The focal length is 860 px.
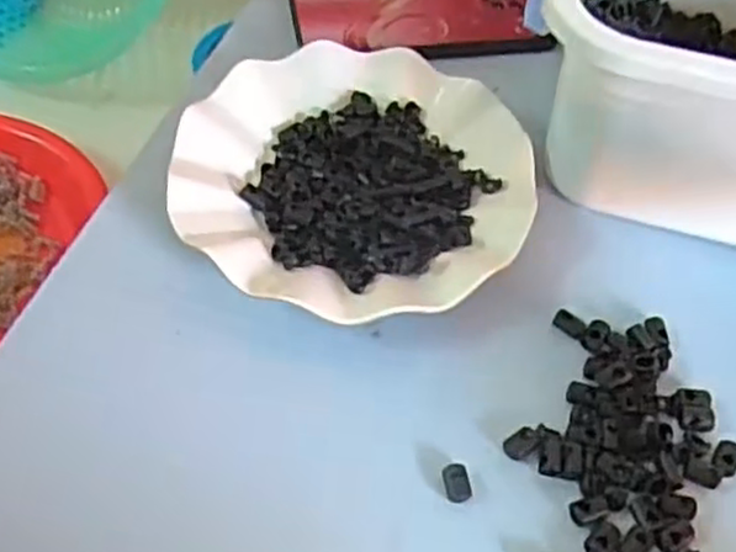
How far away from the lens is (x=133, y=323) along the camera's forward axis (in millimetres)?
397

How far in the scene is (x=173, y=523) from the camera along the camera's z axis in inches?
14.14

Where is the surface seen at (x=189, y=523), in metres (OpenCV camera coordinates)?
(-0.075, 0.104, 0.360)

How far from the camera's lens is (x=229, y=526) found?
0.36 metres

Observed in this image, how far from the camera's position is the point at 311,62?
1.607 feet

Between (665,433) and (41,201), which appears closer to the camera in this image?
(665,433)

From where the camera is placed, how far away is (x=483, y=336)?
1.356 ft

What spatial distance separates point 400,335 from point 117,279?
5.38 inches

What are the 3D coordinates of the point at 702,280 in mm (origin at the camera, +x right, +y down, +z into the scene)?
(171, 2, 442)

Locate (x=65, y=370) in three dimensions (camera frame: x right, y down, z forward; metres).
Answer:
(-0.134, 0.042, 0.380)

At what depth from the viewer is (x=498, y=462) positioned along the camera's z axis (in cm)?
37.6

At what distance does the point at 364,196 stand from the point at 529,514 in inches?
6.99

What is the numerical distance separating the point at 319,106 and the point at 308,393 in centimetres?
17.4

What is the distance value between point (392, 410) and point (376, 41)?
241 mm

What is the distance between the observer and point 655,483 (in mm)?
373

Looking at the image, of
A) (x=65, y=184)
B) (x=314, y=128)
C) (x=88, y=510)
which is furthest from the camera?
(x=65, y=184)

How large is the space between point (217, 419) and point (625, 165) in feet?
0.76

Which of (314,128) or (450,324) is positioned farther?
(314,128)

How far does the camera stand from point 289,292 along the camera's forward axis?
1.321 feet

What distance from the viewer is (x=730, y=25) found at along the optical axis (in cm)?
51.3

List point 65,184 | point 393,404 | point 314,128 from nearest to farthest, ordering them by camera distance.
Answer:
point 393,404
point 314,128
point 65,184

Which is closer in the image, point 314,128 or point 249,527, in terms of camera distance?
point 249,527

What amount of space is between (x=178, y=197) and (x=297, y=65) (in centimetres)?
11.8
